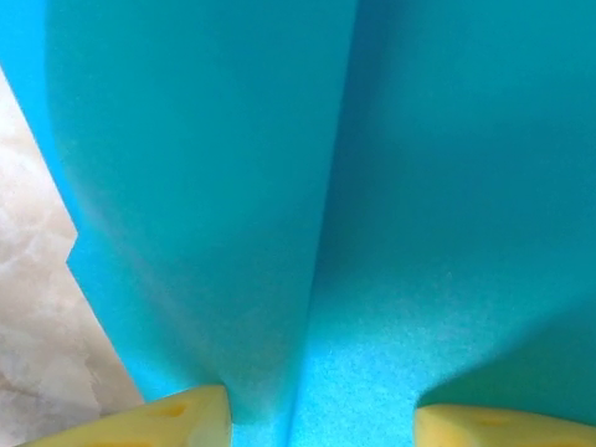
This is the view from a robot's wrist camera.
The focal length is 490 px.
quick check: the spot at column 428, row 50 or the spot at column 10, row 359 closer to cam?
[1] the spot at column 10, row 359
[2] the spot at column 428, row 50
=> [2] the spot at column 428, row 50
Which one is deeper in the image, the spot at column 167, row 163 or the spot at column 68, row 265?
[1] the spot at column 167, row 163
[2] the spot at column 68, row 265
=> [2] the spot at column 68, row 265
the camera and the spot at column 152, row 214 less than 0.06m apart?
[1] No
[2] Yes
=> [1] No
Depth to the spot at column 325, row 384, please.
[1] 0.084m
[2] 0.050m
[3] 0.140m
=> [1] 0.084m
